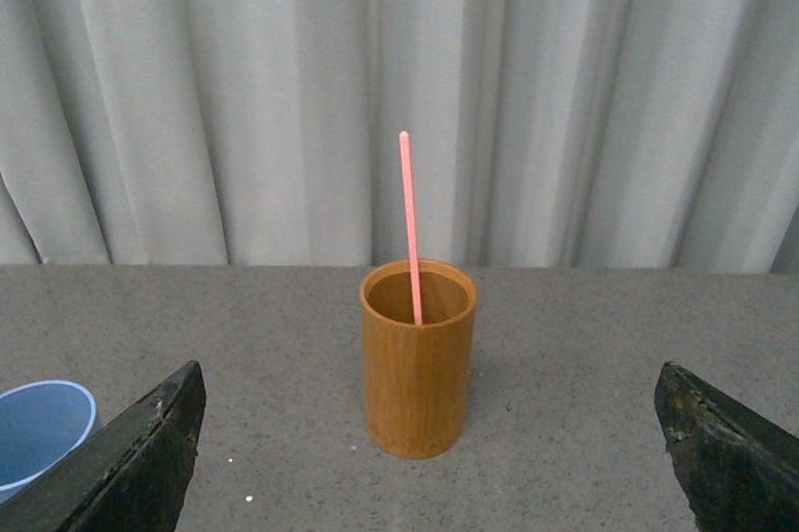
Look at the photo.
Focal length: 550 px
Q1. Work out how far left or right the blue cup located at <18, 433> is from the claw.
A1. left: 23.2 cm

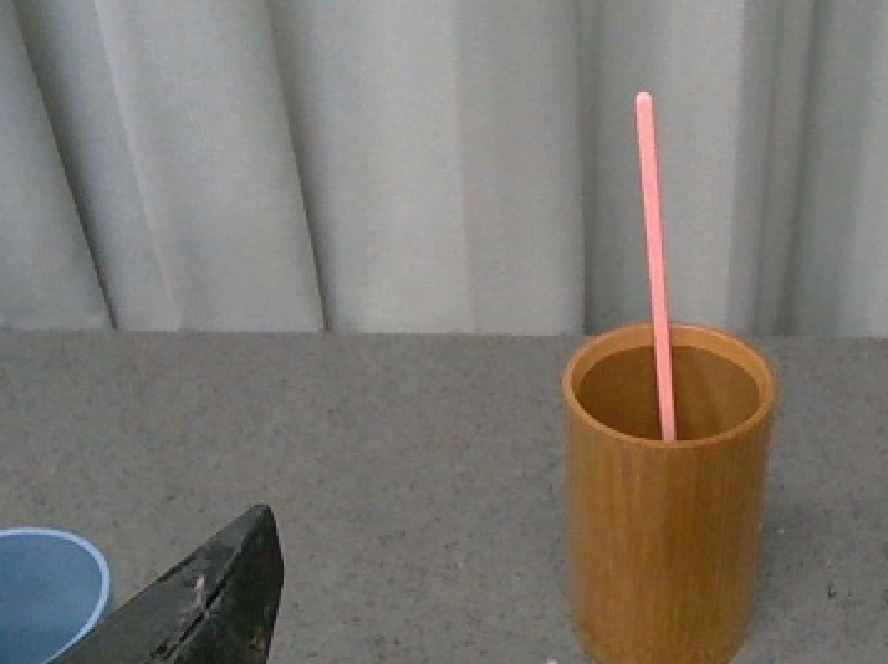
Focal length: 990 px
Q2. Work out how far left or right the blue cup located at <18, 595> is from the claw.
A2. left: 21.1 cm

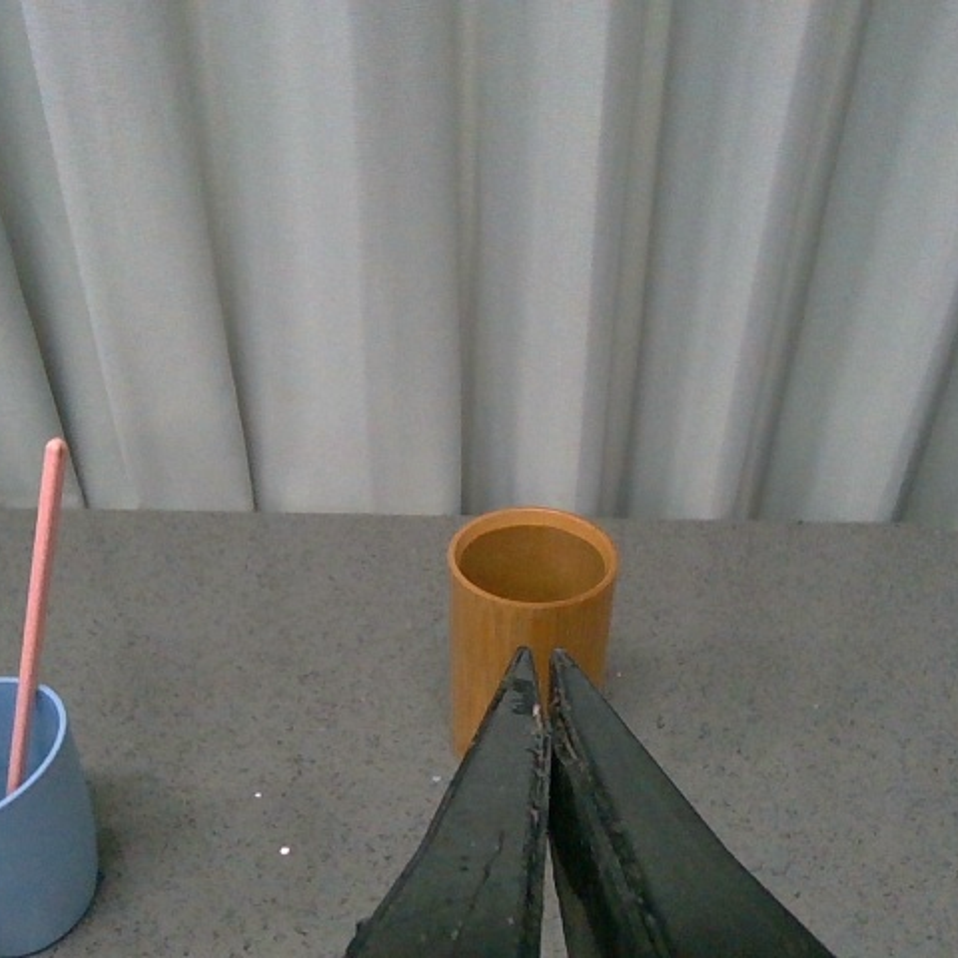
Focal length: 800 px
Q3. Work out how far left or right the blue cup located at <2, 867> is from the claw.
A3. left: 18.3 cm

